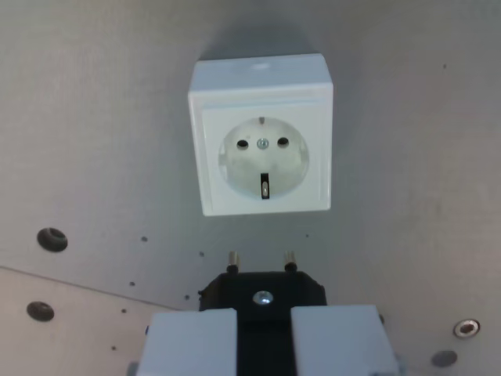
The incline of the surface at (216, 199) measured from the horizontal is 5°.
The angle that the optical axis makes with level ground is 61°.
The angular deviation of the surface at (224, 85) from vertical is 3°.
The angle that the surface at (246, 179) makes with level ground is 66°.
